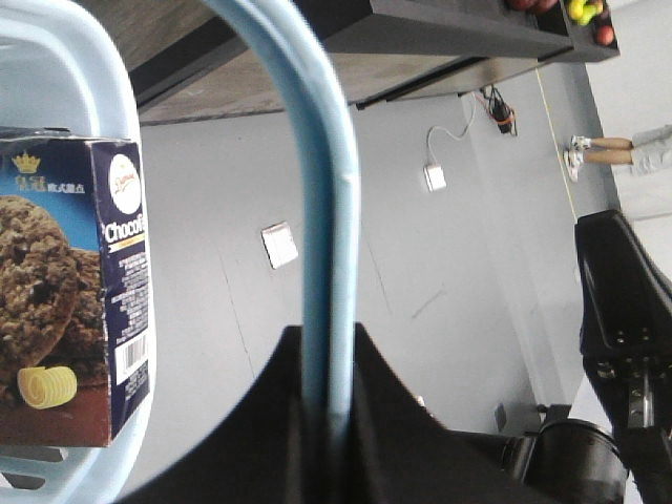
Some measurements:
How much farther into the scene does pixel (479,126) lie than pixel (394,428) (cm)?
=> 294
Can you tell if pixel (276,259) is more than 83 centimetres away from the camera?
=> yep
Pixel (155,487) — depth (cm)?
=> 6
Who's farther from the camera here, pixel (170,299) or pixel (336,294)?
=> pixel (170,299)
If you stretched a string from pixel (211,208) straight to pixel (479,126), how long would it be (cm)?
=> 214
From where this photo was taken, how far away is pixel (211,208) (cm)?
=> 132
